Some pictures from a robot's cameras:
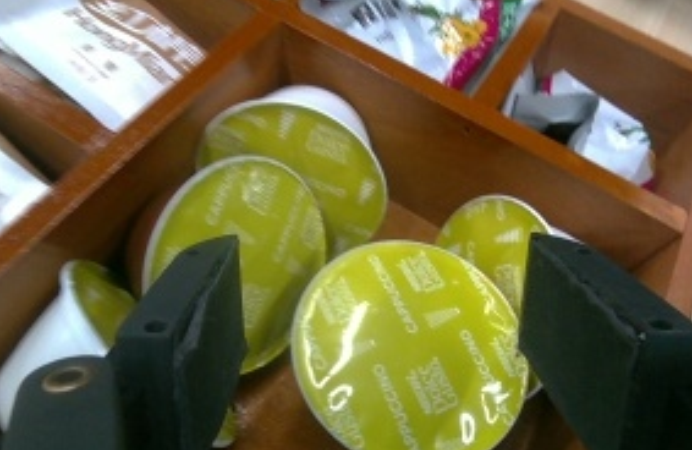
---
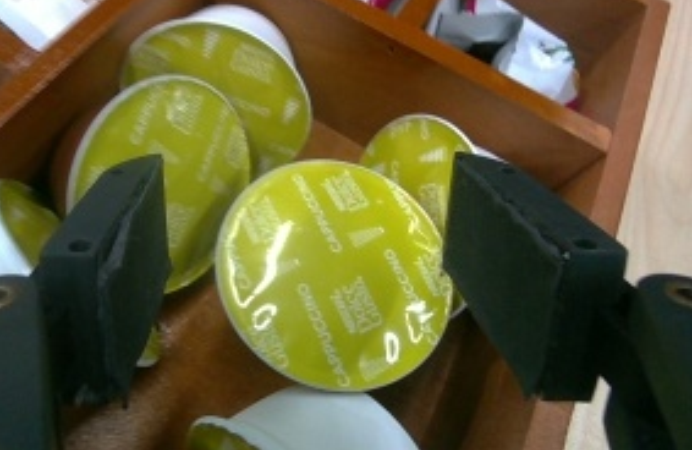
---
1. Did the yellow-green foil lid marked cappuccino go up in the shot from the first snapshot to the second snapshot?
yes
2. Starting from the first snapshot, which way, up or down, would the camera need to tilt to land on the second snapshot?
down
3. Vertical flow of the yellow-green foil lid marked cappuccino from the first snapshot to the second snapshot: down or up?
up
